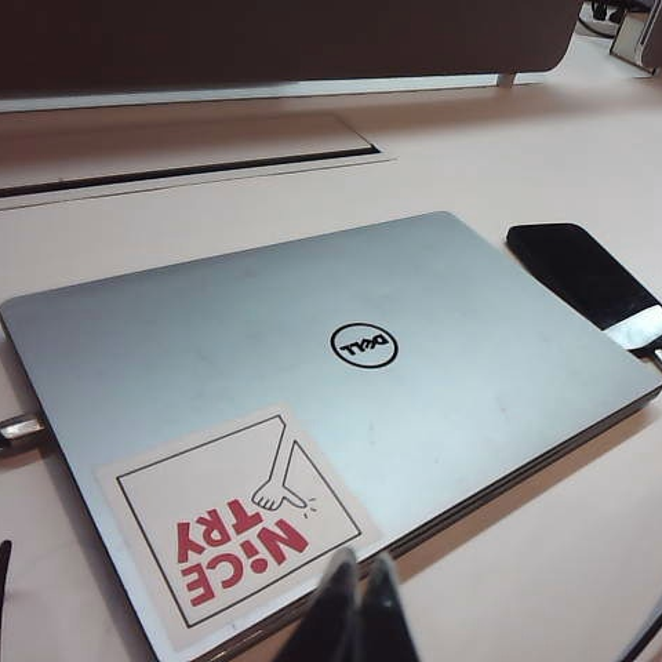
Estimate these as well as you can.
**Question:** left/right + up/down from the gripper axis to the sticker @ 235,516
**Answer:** 2.8 inches left, 4.7 inches down

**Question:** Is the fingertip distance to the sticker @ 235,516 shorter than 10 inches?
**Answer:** Yes

